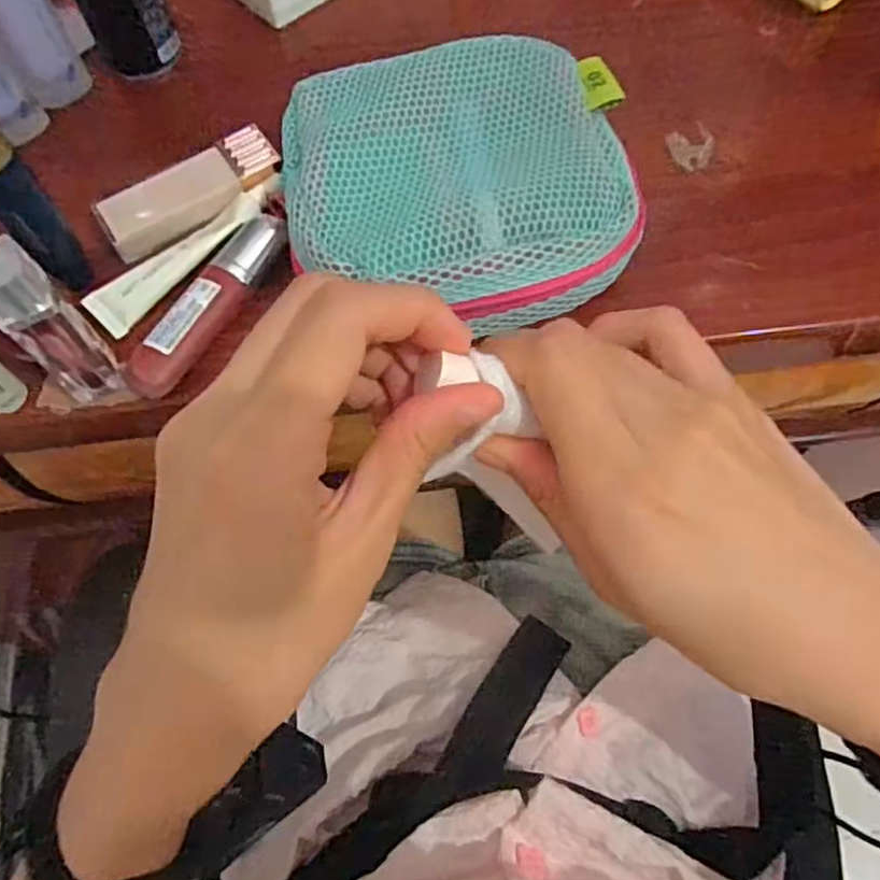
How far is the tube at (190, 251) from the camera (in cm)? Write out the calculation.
Edge pixels: (103, 328), (272, 174)
True size: about 10.9 cm
Size in the image = sqrt((272 - 103)^2 + (328 - 174)^2) = 229 px
Focal length: about 720 px
Distance = focal length * true size / size in the image = 720 * 10.9 / 229 = 34.3 cm
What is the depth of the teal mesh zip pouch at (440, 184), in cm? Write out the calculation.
Edge pixels: (281, 184), (638, 184)
True size: about 15.8 cm
Size in the image = 638 - 281 = 357 px
Distance = focal length * true size / size in the image = 720 * 15.8 / 357 = 31.9 cm
